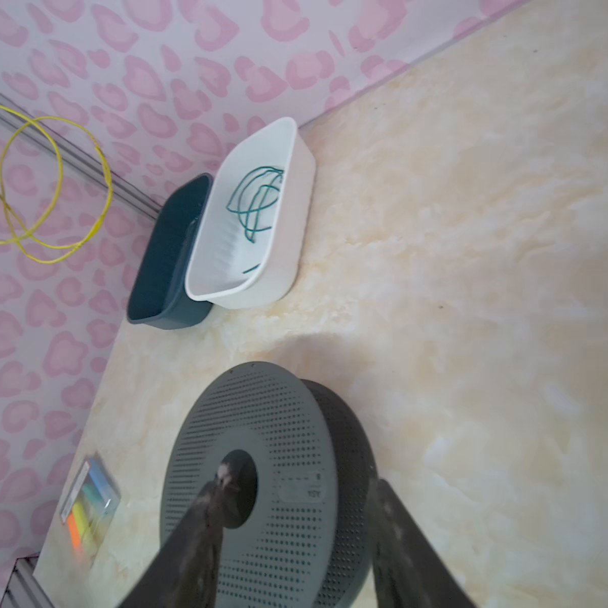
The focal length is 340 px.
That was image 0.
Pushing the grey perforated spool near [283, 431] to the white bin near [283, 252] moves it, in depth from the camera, farther
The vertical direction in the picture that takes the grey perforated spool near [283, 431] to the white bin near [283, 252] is up.
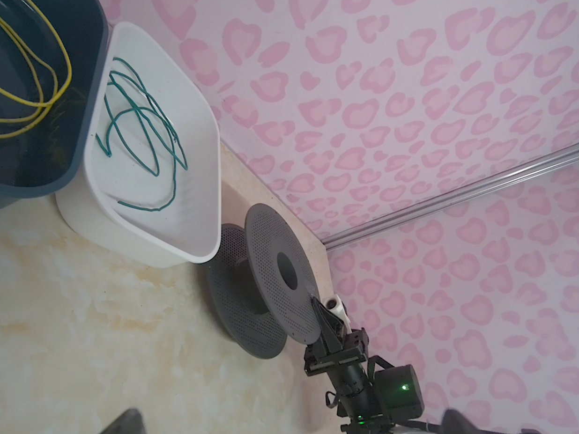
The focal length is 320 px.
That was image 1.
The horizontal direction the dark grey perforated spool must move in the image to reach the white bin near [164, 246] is left.
